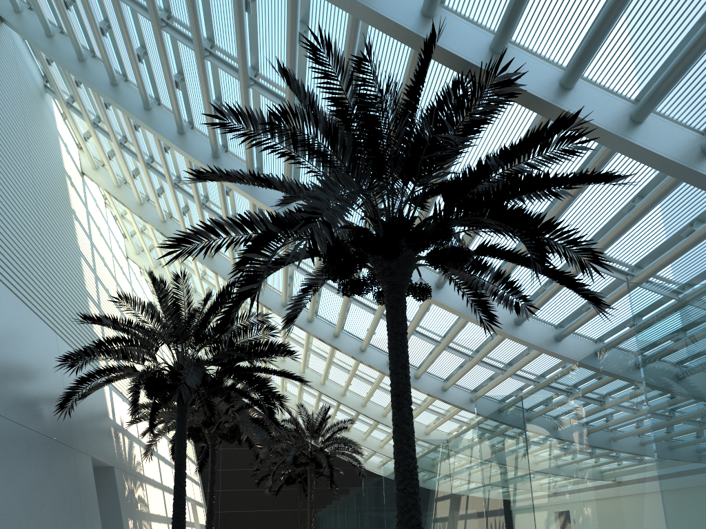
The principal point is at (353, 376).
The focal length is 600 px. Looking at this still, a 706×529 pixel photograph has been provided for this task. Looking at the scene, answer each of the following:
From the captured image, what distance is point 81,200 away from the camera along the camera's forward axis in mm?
18401

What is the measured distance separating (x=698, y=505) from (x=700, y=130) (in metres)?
6.31

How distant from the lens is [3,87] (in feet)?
42.2

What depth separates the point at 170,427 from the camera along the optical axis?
1581 cm

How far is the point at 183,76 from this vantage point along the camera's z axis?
12194 millimetres

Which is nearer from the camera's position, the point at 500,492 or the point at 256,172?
the point at 500,492

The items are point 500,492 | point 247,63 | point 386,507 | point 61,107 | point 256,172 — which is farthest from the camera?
point 61,107

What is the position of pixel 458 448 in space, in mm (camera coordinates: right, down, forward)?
(1484, 1008, 8428)

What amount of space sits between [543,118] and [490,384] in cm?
1009

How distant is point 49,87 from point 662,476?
1904 cm

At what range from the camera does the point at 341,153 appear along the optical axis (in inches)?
272

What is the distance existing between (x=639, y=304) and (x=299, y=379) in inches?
373

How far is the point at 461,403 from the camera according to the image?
1899cm

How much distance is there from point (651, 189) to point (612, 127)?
6.22 feet

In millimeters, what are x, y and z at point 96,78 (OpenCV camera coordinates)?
(-5778, -6730, 13559)

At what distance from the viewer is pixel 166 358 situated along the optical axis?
3145 cm

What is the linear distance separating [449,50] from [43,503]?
9.17 m

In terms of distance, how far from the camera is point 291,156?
679 cm

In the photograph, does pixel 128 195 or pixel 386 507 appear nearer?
pixel 386 507

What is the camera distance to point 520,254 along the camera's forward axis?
23.4 feet

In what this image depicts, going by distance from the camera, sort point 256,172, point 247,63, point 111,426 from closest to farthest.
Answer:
point 247,63
point 256,172
point 111,426

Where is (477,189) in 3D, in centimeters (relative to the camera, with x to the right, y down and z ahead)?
(135, -203, 653)
